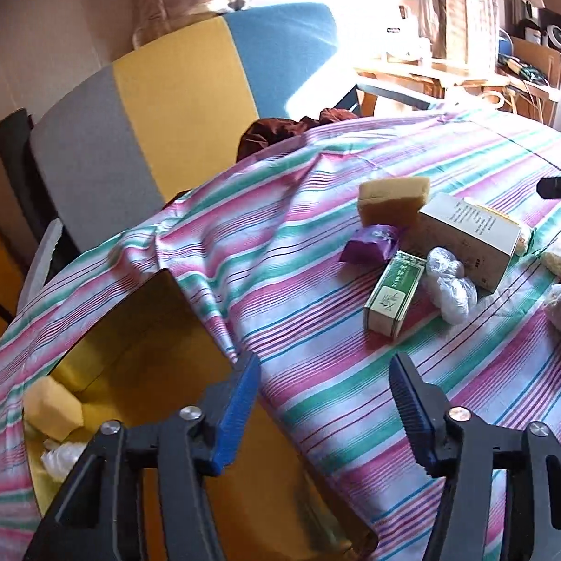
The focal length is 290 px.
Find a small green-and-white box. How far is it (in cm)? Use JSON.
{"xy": [386, 310], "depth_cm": 21.0}
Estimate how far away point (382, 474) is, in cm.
15.5
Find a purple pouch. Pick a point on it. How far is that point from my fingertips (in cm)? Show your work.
Where the fingertips would meet: pixel (322, 356), depth ≈ 13.1 cm
Purple pouch: pixel (372, 245), depth ≈ 25.3 cm
Ahead = object depth - fingertip depth = 25.3 - 13.1 = 12.2 cm
Right of the fingertips ≈ 4.5 cm
Down from the fingertips ≈ -6.8 cm
Straight-line distance = √(ahead² + right² + down²) = √(12.2² + 4.5² + (-6.8)²) = 14.7 cm
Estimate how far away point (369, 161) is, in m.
0.411
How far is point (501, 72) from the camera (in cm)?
109.1
